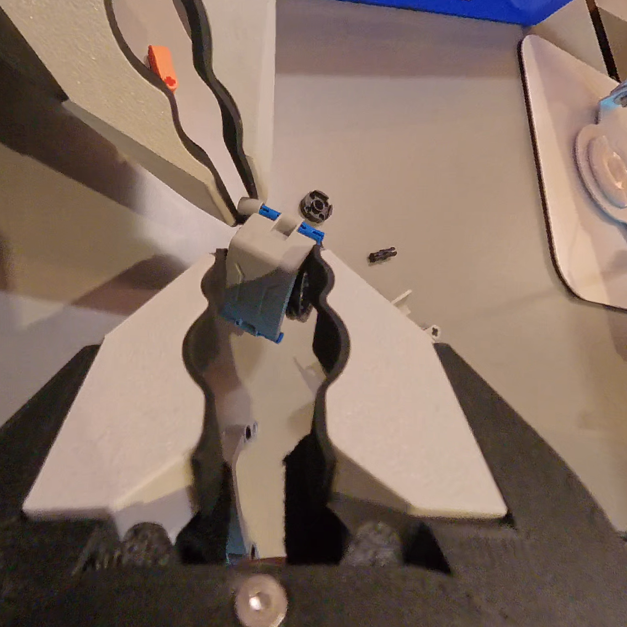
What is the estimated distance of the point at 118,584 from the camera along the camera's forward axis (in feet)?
0.163

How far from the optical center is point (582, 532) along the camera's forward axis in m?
0.067

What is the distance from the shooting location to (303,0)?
0.252m

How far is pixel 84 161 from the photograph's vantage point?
166mm

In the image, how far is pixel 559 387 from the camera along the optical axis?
11.79 inches

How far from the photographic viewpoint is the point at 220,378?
7.08 inches

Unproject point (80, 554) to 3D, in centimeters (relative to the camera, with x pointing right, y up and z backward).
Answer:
(-3.1, -3.1, -5.6)

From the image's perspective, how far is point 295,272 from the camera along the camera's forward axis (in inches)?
5.42

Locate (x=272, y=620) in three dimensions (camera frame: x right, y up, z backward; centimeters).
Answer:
(-0.5, -3.5, -5.2)

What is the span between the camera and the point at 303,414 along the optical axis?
0.197 m

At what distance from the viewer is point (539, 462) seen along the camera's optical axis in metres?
0.075
